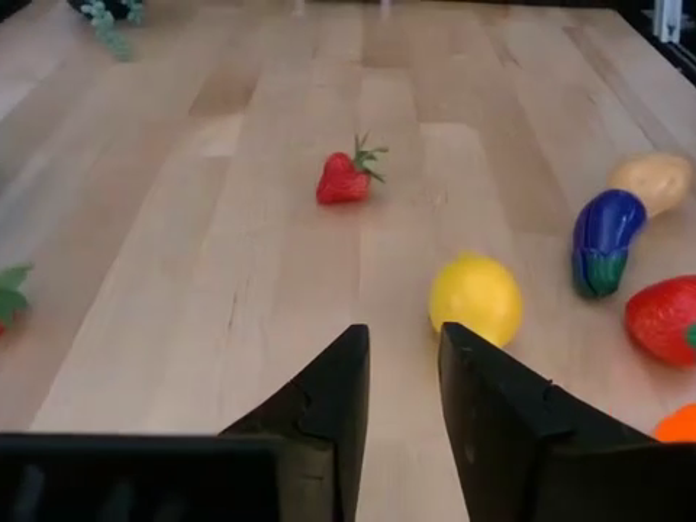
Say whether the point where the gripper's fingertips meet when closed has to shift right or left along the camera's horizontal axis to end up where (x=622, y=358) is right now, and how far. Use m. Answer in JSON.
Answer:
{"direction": "right", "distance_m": 0.125}

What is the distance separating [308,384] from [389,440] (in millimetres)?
136

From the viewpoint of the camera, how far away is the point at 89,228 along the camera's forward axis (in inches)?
11.17

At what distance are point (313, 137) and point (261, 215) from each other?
3.89 inches

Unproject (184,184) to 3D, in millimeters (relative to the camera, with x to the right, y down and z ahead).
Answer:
(-109, -51, 317)

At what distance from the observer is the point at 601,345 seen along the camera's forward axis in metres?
0.23

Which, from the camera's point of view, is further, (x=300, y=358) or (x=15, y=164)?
(x=15, y=164)

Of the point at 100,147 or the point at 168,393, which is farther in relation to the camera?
the point at 100,147

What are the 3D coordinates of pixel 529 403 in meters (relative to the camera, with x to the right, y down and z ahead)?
(0.026, 0.021, 0.067)

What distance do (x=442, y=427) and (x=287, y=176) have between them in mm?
200

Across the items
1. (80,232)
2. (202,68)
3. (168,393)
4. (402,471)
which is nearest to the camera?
(402,471)

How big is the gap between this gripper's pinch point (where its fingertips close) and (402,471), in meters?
0.10

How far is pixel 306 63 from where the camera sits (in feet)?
1.49

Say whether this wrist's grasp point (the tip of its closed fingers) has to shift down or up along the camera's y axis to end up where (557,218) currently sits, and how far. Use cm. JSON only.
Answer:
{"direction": "up", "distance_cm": 4.8}

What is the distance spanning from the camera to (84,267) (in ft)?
0.85

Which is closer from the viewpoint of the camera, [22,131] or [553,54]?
[22,131]

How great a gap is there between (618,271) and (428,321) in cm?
10.6

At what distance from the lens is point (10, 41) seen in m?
0.47

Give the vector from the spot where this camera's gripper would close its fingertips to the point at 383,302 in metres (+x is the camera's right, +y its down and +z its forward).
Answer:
(0.007, 0.002, 0.141)

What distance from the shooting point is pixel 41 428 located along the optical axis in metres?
0.19

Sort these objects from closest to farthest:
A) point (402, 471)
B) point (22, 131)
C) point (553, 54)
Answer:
1. point (402, 471)
2. point (22, 131)
3. point (553, 54)

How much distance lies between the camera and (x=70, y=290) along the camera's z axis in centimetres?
24.7

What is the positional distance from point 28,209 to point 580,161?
1.258ft

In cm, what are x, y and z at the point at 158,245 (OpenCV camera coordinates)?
(-11.0, -0.9, 27.4)

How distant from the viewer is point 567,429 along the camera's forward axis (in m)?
0.06

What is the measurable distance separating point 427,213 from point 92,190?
0.22m

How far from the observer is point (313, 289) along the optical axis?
0.834 feet
